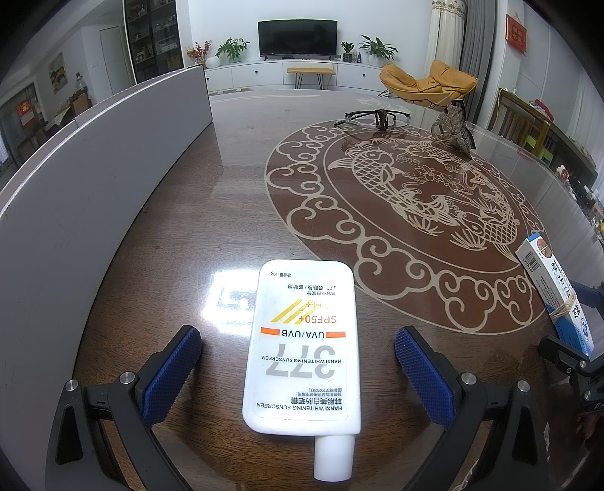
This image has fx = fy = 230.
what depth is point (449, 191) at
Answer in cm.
From the lens, point (449, 191) is about 21.5 cm away.
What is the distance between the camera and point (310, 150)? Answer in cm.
The estimated depth of point (310, 150) from the camera is 25.3 cm.
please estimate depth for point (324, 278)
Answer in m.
The estimated depth of point (324, 278) from the camera is 0.116 m.
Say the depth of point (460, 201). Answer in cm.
Along the camera's viewing axis, point (460, 201) is 20.5 cm out.
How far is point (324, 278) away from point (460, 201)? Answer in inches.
As the crow flies, point (324, 278) to point (460, 201) is 8.0 in.
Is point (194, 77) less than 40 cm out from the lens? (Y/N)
Y.
